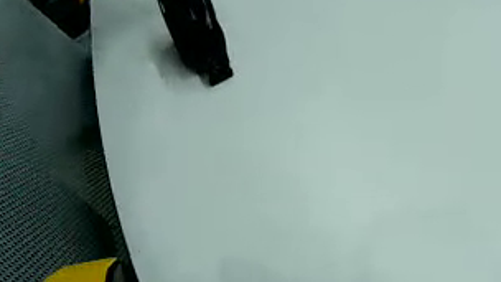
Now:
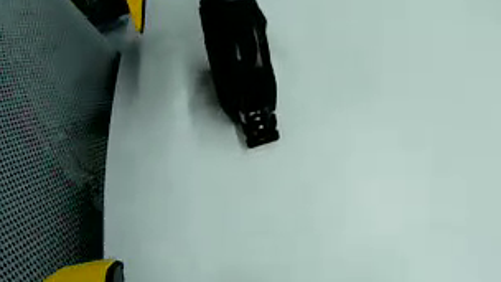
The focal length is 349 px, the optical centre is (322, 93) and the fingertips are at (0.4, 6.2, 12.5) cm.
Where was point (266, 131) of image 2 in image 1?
[222, 69]
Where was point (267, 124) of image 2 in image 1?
[223, 64]
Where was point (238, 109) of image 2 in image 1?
[198, 62]
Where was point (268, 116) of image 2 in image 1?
[222, 58]
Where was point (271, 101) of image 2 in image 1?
[222, 49]
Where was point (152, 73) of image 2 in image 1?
[122, 55]
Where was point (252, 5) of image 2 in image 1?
out of view
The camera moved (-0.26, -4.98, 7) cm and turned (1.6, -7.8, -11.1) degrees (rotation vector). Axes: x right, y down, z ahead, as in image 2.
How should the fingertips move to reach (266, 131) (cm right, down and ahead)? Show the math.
Same point in image 1: (222, 69)
Lens distortion: small
Without the rotation = (222, 69) rotated by (-1.6, 7.8, 11.1) degrees = (277, 66)
Disparity in y = 66 − 131 = -65 px
Pixels from centre = 66 − 93 = -27 px
Depth = (focal length × move down − pixels from centre × move ahead) / disparity = (349 × (-4.98) − (-27) × 7) / (-65) = (-1738.02 − (-189)) / (-65) = -1549.02 / (-65) = 23.8 cm
Right of the camera = (x − centre x) × depth / focal length = (266 − 322) × 23.8 / 349 = -3.8 cm
Down from the camera = (y − centre y) × depth / focal length = (131 − 93) × 23.8 / 349 = 2.6 cm
Offset = (right, down, depth) − fingertips = (-3.8, 2.6, 23.8) − (0.4, 6.2, 12.5) = (-4.2, -3.6, 11.3) cm
Between the fingers? no
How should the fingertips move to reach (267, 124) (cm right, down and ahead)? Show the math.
Same point in image 1: (223, 64)
Lens distortion: small
Without the rotation = (223, 64) rotated by (-1.6, 7.8, 11.1) degrees = (279, 61)
Disparity in y = 61 − 124 = -63 px
Pixels from centre = 61 − 93 = -32 px
Depth = (focal length × move down − pixels from centre × move ahead) / disparity = (349 × (-4.98) − (-32) × 7) / (-63) = (-1738.02 − (-224)) / (-63) = -1514.02 / (-63) = 24.0 cm
Right of the camera = (x − centre x) × depth / focal length = (267 − 322) × 24.0 / 349 = -3.8 cm
Down from the camera = (y − centre y) × depth / focal length = (124 − 93) × 24.0 / 349 = 2.1 cm
Offset = (right, down, depth) − fingertips = (-3.8, 2.1, 24.0) − (0.4, 6.2, 12.5) = (-4.2, -4.1, 11.5) cm
Between the fingers? no
